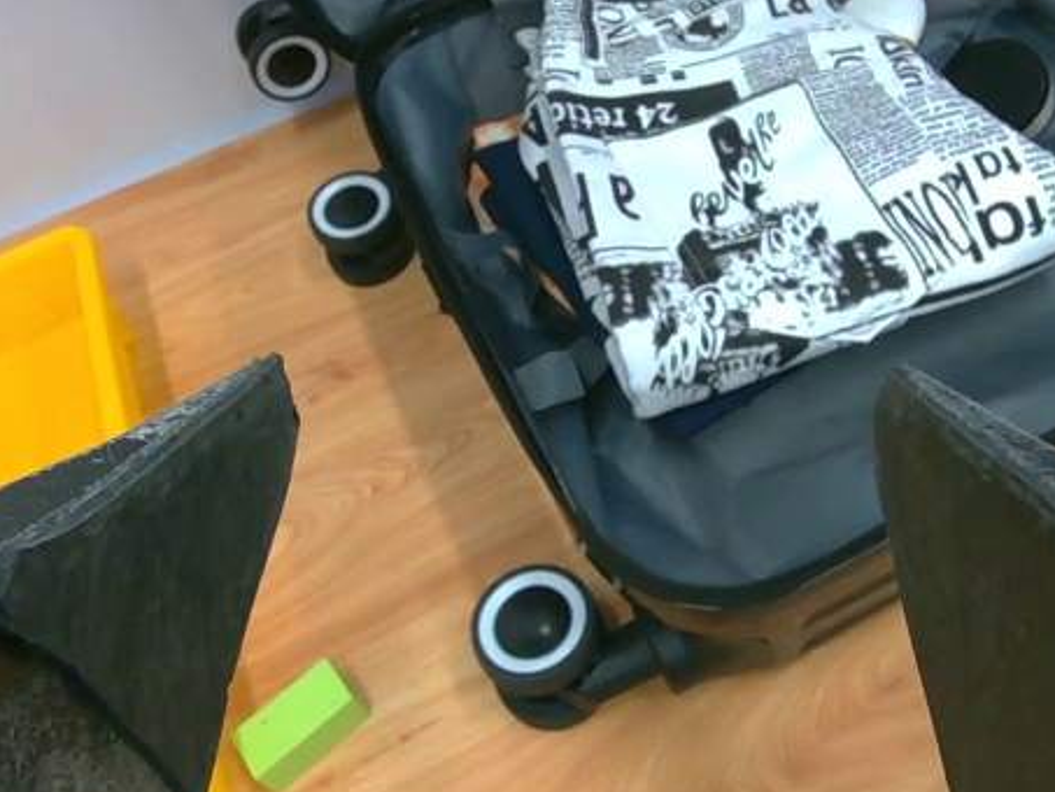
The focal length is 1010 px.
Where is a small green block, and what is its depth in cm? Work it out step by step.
Location: (294, 730)
Opposite edges: (274, 698), (322, 755)
Size in pixels = √((322 - 274)² + (755 - 698)²) = 75 px
Physical size ≈ 3.2 cm
Distance from the camera = focal length × physical size / size in pixels = 1010 × 3.2 / 75 = 43.1 cm
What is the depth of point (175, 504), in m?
0.105
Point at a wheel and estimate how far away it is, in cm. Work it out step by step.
Location: (534, 625)
Opposite edges: (497, 689), (574, 578)
Size in pixels = √((574 - 497)² + (689 - 578)²) = 135 px
Physical size ≈ 5.3 cm
Distance from the camera = focal length × physical size / size in pixels = 1010 × 5.3 / 135 = 39.7 cm
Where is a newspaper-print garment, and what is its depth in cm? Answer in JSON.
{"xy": [795, 199], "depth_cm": 47.8}
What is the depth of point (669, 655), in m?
0.399
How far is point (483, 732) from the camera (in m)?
0.439
